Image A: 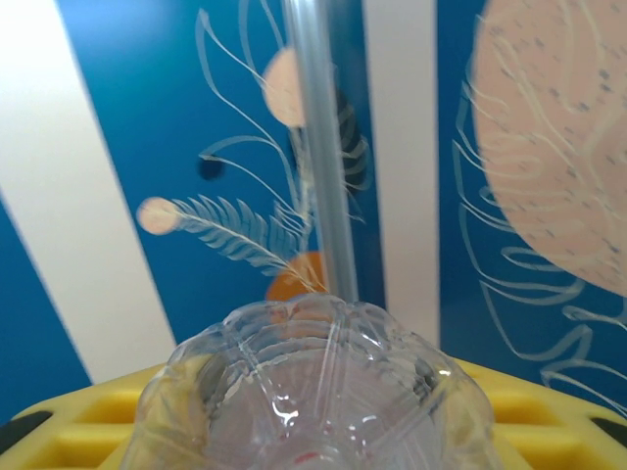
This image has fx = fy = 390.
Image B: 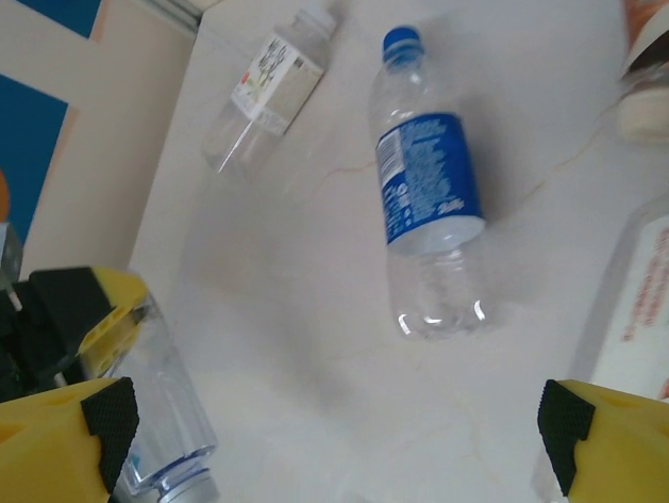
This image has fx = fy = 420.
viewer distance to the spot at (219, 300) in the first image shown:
581mm.
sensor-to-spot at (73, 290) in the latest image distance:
270mm.
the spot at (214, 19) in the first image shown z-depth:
459mm.
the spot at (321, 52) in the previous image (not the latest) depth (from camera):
486mm.
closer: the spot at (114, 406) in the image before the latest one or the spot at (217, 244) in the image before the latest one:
The spot at (114, 406) in the image before the latest one.
